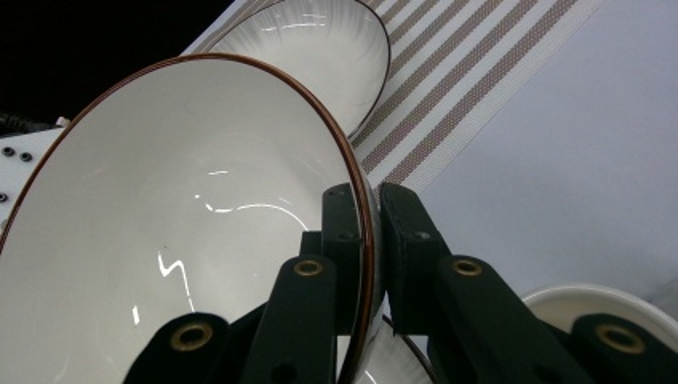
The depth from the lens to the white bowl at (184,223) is 18.2 centimeters.
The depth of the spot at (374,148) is 24.9 centimeters.
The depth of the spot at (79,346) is 15.7 centimeters.
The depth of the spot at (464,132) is 23.0 centimeters.
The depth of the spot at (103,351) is 16.1 centimeters.
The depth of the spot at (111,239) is 17.3 centimeters.
